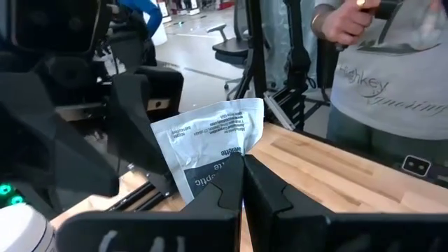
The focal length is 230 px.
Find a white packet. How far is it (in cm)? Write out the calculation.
Location: (212, 131)
Edges: (167, 164), (262, 124)
Span in pixels = √((262 − 167)² + (164 − 124)²) = 103 px
Actual span ≈ 4.9 cm
Depth = focal length × actual span ÷ span in pixels = 230 × 4.9 ÷ 103 = 10.9 cm
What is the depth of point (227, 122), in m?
0.106
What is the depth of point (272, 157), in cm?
65.6
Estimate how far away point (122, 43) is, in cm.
45.8
